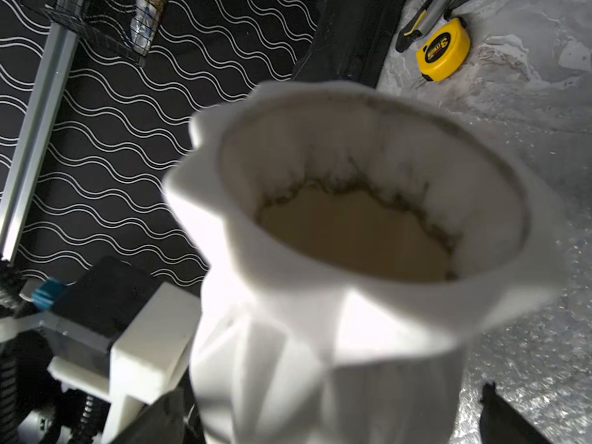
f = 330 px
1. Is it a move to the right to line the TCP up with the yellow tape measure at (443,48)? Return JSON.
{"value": true}
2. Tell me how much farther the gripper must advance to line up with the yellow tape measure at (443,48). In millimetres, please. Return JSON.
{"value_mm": 354}
